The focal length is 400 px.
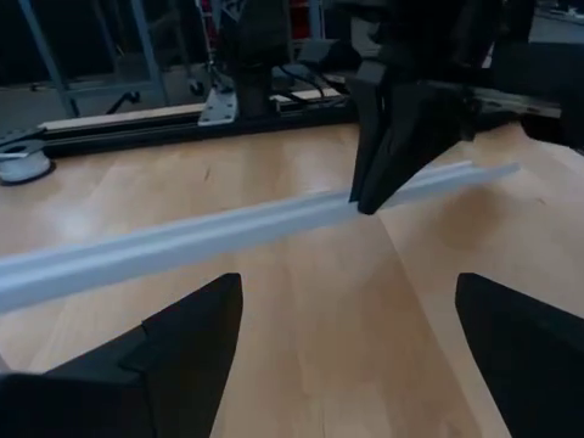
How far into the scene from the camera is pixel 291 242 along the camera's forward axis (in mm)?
340

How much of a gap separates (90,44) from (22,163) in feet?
11.379

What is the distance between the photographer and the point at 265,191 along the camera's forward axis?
1.380 ft

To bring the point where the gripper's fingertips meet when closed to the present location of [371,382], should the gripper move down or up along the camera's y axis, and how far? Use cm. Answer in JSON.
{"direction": "down", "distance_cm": 7.2}

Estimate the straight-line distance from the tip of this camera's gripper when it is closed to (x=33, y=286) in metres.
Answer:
0.130

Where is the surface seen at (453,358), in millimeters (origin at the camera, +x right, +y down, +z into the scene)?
(95, 82, 225)

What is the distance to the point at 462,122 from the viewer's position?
225 millimetres

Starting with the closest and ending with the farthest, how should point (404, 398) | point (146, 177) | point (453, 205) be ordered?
point (404, 398) → point (453, 205) → point (146, 177)

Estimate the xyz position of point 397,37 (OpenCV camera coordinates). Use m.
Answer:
(0.062, -0.108, 0.229)

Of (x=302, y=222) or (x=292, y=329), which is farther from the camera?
(x=292, y=329)

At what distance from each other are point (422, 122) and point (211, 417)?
19.0 cm

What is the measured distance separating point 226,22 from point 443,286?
41.8 centimetres

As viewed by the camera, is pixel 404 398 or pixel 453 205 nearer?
pixel 404 398

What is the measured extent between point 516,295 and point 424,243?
0.240 meters

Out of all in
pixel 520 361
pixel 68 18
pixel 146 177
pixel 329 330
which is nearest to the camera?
pixel 520 361

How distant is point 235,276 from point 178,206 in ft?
1.073

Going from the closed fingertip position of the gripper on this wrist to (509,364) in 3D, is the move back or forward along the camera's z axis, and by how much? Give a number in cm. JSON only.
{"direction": "back", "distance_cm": 2.8}

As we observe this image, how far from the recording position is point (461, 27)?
20.8cm

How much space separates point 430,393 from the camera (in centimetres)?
20.8

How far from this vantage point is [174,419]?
0.228 feet

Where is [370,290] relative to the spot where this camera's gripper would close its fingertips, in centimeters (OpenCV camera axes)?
(3.9, 3.1, 17.4)

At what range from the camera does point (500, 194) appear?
1.210 feet

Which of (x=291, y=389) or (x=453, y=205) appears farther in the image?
(x=453, y=205)

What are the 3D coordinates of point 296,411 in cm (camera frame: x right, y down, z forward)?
(0.2, 10.3, 20.9)

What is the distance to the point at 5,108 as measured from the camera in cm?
352.7

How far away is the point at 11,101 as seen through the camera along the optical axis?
3.731 meters

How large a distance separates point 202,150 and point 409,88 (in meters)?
0.365
